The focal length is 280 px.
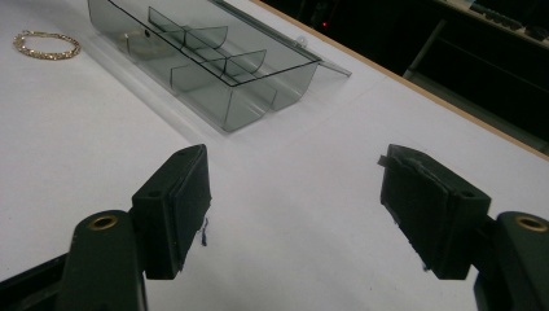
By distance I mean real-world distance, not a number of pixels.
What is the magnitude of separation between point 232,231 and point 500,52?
162.9cm

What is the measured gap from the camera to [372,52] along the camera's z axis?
1619 mm

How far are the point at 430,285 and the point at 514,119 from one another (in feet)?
5.289

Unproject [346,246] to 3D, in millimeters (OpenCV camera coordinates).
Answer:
(45, 56, 173)

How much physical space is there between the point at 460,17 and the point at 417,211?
43.80 inches

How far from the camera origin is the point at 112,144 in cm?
17.8

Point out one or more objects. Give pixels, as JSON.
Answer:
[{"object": "box", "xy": [214, 71]}]

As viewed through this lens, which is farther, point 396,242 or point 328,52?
point 328,52

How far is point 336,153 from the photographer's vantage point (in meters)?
0.241

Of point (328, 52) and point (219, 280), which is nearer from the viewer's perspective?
point (219, 280)

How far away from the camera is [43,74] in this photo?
20.8 cm

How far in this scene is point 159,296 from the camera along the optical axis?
0.405 ft

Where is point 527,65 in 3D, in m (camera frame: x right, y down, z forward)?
(1.127, -0.403, 1.237)

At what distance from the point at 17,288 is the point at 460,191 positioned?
0.100m

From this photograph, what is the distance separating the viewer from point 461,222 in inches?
2.67

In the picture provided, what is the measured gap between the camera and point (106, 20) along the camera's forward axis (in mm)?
244

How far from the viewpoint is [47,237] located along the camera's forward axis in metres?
0.128

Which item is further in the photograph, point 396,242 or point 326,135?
point 326,135
